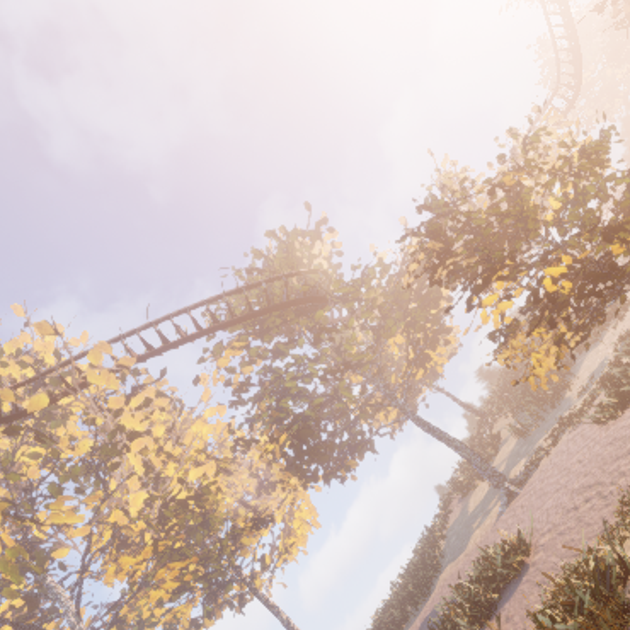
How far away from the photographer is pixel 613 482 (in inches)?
560

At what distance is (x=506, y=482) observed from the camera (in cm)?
2610

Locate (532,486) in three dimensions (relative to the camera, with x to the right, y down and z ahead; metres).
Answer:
(9.24, 7.48, 23.30)

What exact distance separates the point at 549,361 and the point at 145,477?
28191 millimetres

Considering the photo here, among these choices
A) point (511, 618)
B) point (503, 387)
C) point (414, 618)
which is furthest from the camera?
point (503, 387)

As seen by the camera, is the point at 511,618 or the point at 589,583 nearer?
the point at 589,583

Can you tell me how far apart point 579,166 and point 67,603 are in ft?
100

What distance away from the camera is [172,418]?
36.0 m

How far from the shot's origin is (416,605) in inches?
1120

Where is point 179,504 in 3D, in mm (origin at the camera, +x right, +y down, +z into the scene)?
(-7728, 10888, 29659)

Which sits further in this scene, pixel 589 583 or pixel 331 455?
pixel 331 455

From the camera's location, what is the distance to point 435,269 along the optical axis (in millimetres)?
13533

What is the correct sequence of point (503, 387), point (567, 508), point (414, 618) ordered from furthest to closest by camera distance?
point (503, 387), point (414, 618), point (567, 508)

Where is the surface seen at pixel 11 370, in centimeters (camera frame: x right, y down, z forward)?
(-1908, 362, 3296)

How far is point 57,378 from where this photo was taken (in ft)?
102

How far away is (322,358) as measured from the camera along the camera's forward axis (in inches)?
1239

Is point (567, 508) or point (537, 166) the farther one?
point (567, 508)

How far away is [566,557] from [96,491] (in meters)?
29.7

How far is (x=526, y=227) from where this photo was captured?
36.7 ft

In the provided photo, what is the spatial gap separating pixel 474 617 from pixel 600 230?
36.7 feet

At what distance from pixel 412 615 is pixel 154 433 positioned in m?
18.7

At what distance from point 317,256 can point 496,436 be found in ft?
60.3

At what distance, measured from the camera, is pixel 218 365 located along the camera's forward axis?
30.8 meters
